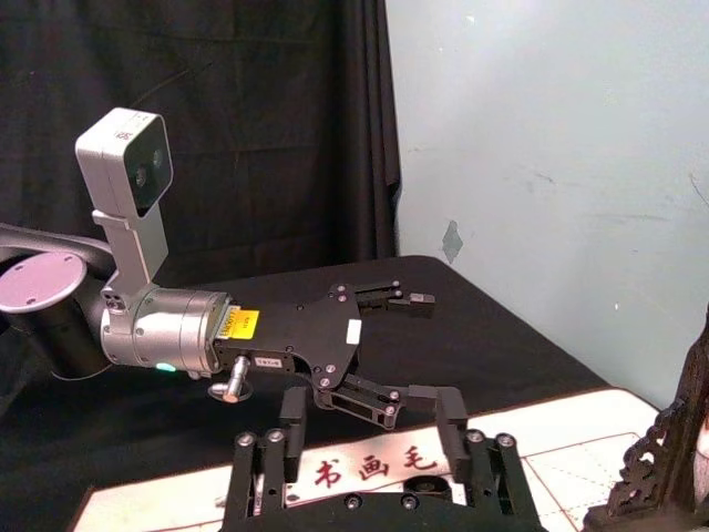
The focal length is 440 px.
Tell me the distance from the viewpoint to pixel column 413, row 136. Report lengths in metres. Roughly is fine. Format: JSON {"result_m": 0.77}
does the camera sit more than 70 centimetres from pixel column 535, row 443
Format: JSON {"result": false}
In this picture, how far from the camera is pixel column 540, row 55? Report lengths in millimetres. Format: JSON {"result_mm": 461}
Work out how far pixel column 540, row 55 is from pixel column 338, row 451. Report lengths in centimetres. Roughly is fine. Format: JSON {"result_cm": 44}
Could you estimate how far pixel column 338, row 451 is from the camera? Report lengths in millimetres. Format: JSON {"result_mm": 356}
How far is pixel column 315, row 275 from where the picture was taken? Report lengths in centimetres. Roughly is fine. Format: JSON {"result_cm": 66}
